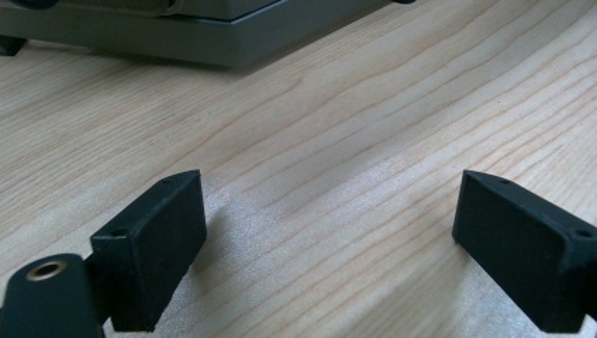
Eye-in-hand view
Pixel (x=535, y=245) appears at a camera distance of 67 millimetres.
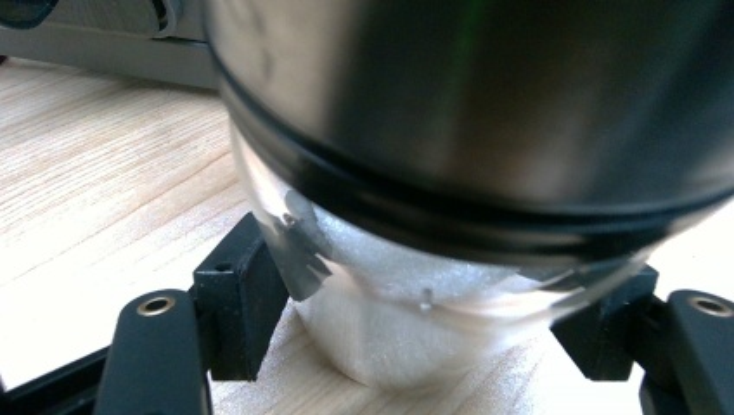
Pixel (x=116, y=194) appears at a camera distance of 134 millimetres.
